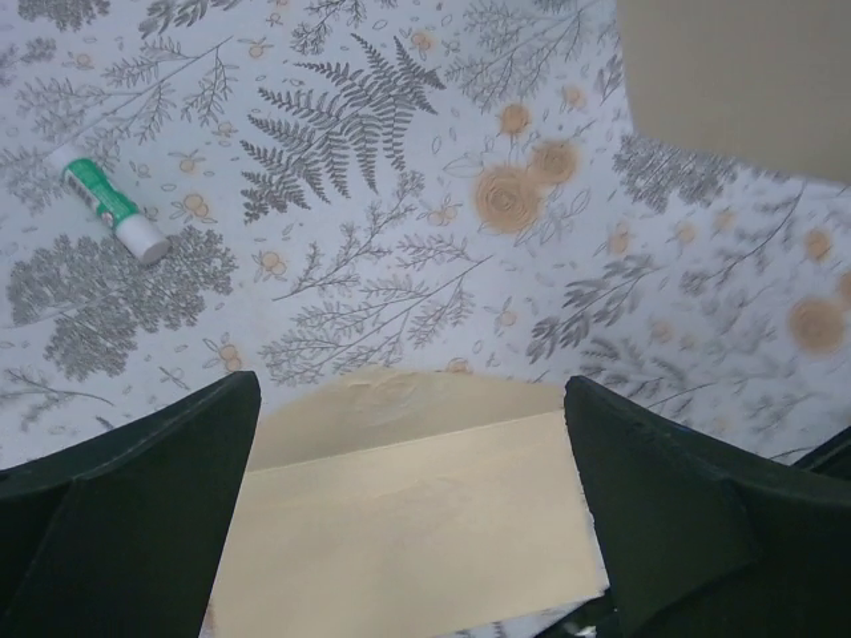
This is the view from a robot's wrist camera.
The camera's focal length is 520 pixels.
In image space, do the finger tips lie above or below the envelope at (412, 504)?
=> In the 2D image, the finger tips are above the envelope at (412, 504).
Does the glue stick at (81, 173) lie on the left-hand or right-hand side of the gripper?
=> Hmm, left.
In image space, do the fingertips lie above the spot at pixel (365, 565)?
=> Yes.
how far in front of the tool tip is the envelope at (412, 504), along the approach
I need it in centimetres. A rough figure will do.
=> About 3 centimetres, forward only.
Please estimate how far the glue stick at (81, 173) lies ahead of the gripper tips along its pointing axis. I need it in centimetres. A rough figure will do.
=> 17 centimetres.
